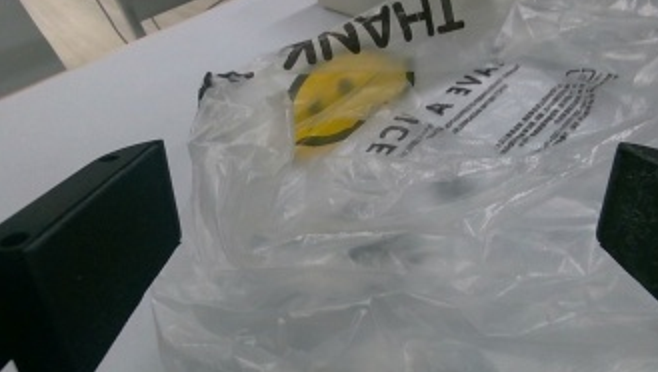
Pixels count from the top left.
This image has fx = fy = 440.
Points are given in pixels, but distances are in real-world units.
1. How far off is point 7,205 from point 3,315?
264 millimetres
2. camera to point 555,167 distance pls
192 millimetres
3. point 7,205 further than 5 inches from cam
Yes
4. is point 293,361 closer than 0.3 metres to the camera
Yes
